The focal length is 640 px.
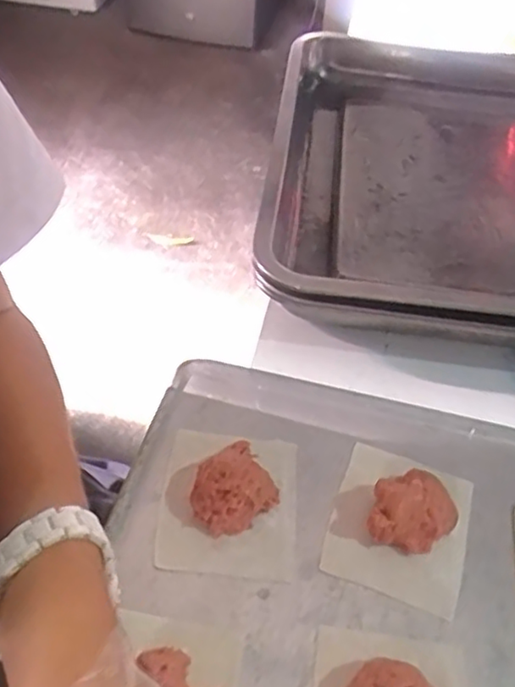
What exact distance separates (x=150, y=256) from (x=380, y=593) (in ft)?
4.37

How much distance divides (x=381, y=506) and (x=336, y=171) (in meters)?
0.32

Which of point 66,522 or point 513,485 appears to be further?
point 513,485

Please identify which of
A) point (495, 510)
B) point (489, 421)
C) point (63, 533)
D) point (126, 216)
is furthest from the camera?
point (126, 216)

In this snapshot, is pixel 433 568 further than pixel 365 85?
No

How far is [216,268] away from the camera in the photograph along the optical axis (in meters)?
1.56

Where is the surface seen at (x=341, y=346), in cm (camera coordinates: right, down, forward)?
(6.1, 0.2, 46.4)

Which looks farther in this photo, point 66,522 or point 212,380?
point 212,380

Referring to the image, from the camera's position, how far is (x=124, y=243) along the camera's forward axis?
1.60m

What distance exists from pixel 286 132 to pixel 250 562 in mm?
339

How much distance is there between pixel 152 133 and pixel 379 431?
1737mm

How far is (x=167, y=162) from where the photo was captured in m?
1.81

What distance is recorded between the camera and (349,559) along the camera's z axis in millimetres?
357

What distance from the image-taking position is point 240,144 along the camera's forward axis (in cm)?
185.6

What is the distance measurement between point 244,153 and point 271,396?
5.011 ft

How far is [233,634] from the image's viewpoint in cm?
32.7

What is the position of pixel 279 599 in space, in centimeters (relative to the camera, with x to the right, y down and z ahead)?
(1.1, 13.3, 34.1)

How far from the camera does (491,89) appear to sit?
0.69 meters

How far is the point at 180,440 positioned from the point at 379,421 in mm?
128

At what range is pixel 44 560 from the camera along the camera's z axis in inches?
8.85

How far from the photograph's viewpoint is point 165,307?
1.60 m

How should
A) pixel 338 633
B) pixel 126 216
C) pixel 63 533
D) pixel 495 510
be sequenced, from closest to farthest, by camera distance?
pixel 63 533
pixel 338 633
pixel 495 510
pixel 126 216

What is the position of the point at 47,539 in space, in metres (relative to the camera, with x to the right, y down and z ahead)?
(-0.073, 0.068, 0.230)
